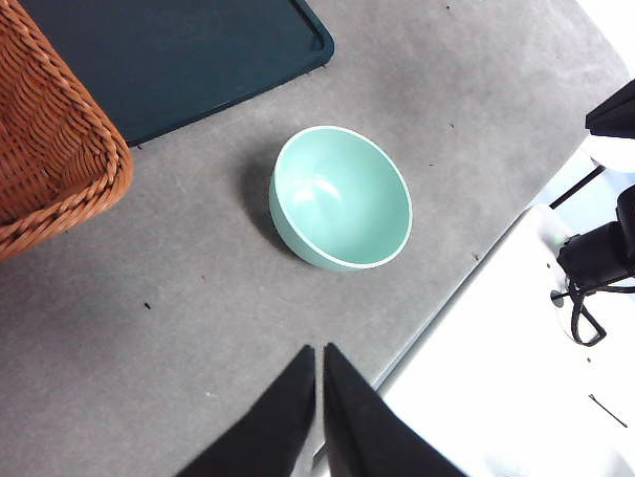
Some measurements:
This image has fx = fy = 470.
Which object lies further away from the lens, the point at 549,438 or the point at 290,452?
The point at 549,438.
Which object lies further away from the lens, the point at 214,416 or the point at 411,332?
The point at 411,332.
Which object lies further away from the lens, the point at 601,359 or the point at 410,406?
The point at 601,359.
How far is the point at 549,438 to the point at 290,452?
About 44.2 centimetres.
The point at 288,431 — depth?
About 8.1 centimetres.
Length of the straight line joining the point at 411,332 and the point at 601,359?
About 24.9 centimetres.
